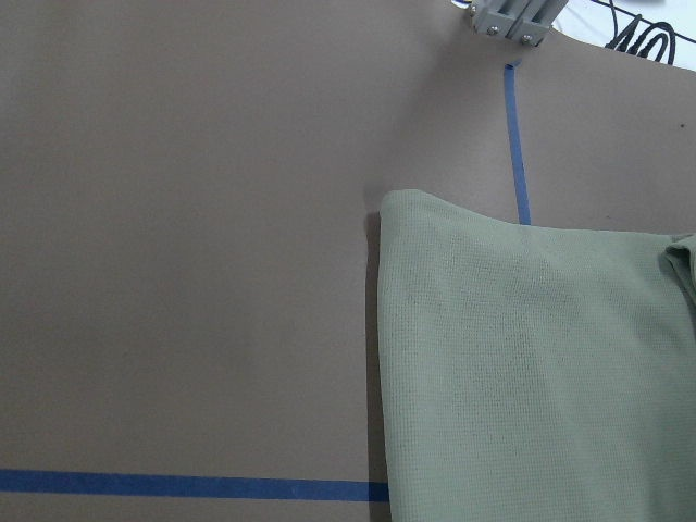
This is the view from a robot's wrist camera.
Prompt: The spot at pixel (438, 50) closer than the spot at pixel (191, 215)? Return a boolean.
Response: false

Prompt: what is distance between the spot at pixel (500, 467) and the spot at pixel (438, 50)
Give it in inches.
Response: 13

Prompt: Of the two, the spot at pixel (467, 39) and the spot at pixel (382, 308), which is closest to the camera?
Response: spot at pixel (382, 308)

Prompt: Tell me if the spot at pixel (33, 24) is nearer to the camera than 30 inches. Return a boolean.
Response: true

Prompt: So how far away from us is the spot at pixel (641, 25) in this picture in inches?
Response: 24

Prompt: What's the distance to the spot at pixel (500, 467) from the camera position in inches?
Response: 12

